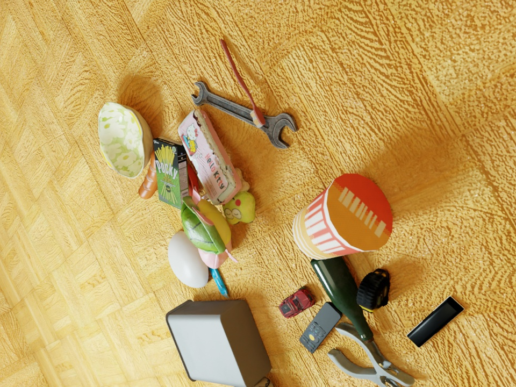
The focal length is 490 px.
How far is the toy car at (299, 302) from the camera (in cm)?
98.7
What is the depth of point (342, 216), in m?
0.738
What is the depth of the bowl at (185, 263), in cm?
120.5
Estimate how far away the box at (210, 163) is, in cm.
98.7
